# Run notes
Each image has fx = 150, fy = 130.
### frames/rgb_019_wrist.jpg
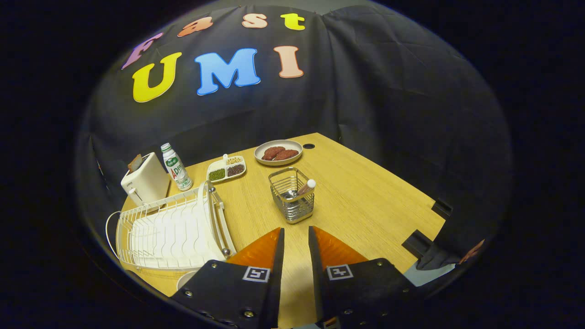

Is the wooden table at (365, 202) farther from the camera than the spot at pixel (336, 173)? No
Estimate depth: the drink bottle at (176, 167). 37 centimeters.
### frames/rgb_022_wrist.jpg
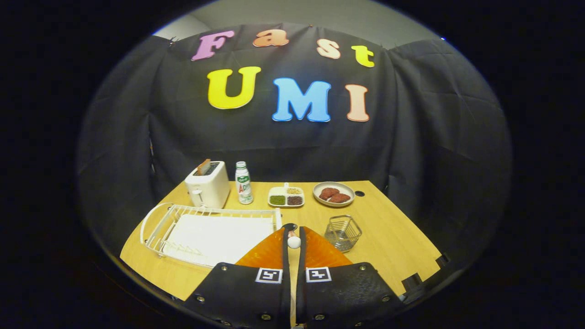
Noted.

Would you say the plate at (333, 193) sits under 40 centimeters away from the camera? No
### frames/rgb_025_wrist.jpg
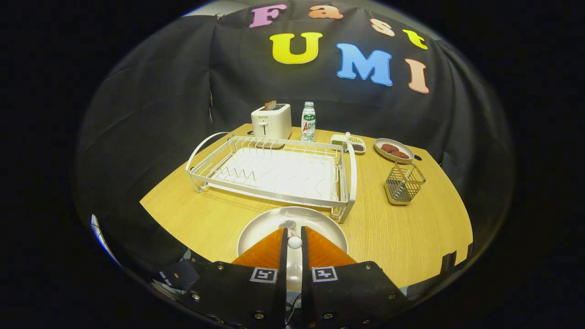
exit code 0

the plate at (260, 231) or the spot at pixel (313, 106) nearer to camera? The plate at (260, 231) is closer.
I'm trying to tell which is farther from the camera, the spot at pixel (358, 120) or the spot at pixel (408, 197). The farther one is the spot at pixel (358, 120).
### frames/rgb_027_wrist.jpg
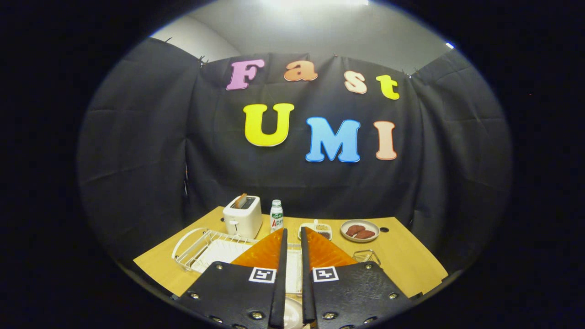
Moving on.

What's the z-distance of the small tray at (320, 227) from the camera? Roughly 67 centimeters.
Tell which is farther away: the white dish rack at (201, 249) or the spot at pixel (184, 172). The spot at pixel (184, 172) is deeper.
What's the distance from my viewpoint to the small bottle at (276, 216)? It's about 57 centimeters away.
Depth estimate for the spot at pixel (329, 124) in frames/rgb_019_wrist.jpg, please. The spot at pixel (329, 124) in frames/rgb_019_wrist.jpg sits about 100 centimeters away.
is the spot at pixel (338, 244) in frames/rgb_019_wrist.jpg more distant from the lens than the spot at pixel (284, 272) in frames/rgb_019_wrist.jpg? No
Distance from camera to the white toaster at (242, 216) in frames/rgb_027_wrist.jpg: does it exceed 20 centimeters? Yes
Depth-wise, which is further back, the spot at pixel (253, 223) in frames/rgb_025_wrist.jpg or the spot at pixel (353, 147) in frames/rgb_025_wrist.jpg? the spot at pixel (353, 147) in frames/rgb_025_wrist.jpg
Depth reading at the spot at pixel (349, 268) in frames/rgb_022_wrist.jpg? Approximately 6 centimeters.
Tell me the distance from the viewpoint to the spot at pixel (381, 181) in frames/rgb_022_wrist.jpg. The depth is 102 centimeters.
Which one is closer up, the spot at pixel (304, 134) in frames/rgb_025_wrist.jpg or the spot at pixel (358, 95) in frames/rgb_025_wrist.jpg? The spot at pixel (304, 134) in frames/rgb_025_wrist.jpg, by the look of it.
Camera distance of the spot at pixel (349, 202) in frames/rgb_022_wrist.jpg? It's about 59 centimeters away.
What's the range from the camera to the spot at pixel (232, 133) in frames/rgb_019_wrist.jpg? Estimated at 74 centimeters.
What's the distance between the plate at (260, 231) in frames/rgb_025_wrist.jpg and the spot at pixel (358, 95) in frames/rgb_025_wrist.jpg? 90 centimeters or so.
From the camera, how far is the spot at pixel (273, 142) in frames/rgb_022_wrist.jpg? About 85 centimeters.
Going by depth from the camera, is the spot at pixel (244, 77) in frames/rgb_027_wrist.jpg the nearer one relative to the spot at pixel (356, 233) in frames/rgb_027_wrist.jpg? No
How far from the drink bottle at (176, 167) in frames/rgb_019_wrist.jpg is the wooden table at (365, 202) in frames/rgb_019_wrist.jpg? Roughly 57 centimeters in a straight line.
